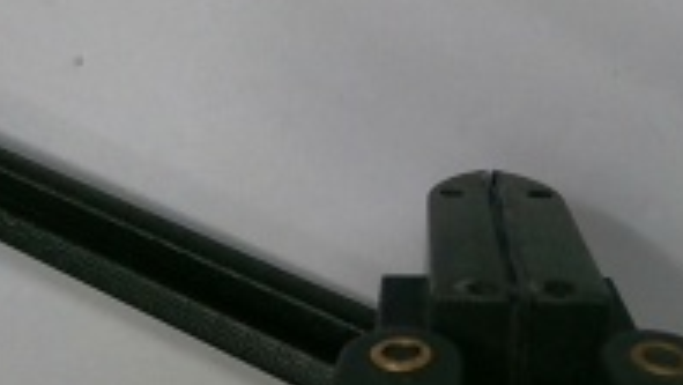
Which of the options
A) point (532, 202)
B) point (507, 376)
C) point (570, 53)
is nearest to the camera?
point (507, 376)

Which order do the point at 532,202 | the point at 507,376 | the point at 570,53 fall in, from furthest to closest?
1. the point at 570,53
2. the point at 532,202
3. the point at 507,376

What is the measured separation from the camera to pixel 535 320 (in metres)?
0.07

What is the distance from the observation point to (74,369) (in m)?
0.12

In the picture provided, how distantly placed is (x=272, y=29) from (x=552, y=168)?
0.169 feet

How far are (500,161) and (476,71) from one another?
0.61 inches

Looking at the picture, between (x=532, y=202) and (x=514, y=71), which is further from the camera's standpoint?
(x=514, y=71)

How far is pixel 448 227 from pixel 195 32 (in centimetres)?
6.5

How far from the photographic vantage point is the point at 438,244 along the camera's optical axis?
82mm

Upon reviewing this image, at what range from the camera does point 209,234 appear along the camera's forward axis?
0.12 meters

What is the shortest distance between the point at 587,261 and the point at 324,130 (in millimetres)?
55

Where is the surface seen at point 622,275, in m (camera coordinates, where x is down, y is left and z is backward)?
(0.012, -0.041, -0.105)

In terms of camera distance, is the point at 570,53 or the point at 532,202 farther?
the point at 570,53

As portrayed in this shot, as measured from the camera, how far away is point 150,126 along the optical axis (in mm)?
125

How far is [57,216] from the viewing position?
124mm

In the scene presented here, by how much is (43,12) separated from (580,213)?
97mm

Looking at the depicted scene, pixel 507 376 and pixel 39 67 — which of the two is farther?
pixel 39 67

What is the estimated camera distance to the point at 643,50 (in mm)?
114

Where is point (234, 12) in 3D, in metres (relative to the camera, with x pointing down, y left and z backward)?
(-0.031, 0.018, -0.129)

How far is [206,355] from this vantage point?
0.371 feet

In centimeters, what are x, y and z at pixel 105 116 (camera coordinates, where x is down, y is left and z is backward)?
(-1.3, 3.8, -12.8)

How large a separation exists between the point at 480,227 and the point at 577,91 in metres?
0.04

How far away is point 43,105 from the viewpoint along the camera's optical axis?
0.13 metres
